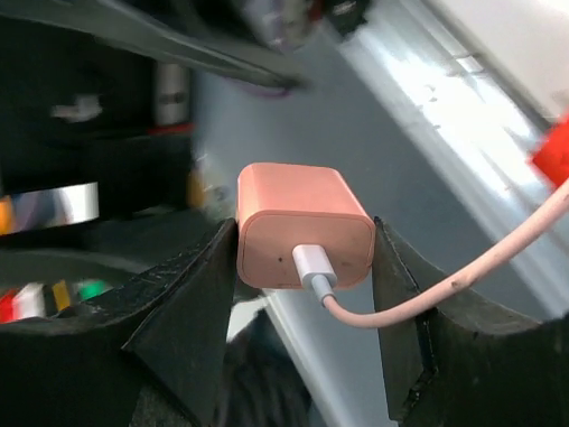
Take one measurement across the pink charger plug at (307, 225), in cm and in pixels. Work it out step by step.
Real size: about 4.1 cm
Endpoints: (239, 225), (374, 225)
Size in pixels = 374 - 239 = 135 px
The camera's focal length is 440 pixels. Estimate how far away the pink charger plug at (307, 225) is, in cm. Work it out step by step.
Depth = focal length * real size / size in pixels = 440 * 4.1 / 135 = 13.4 cm
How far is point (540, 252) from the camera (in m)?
0.326
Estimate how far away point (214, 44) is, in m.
0.141
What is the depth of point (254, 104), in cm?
64.2
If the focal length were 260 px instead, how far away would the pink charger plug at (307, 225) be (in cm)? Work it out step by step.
Depth = focal length * real size / size in pixels = 260 * 4.1 / 135 = 7.9 cm
